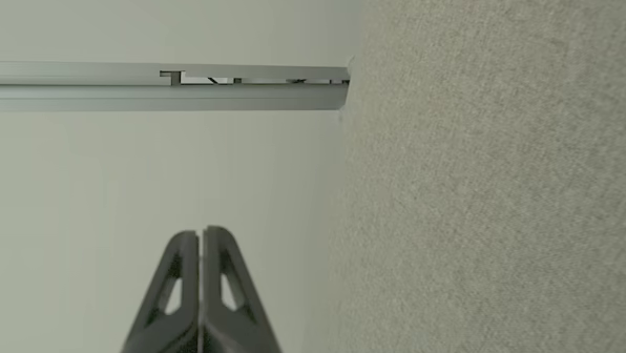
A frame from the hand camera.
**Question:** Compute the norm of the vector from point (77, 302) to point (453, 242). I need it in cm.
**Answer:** roughly 59.6 centimetres

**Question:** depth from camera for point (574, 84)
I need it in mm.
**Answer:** roughly 198 millimetres

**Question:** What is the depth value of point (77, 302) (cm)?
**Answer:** roughly 68.2 centimetres

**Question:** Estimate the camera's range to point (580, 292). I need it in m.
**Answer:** roughly 0.188 metres

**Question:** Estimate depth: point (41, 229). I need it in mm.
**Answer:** roughly 629 millimetres

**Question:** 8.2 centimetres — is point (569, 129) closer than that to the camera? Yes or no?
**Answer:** no

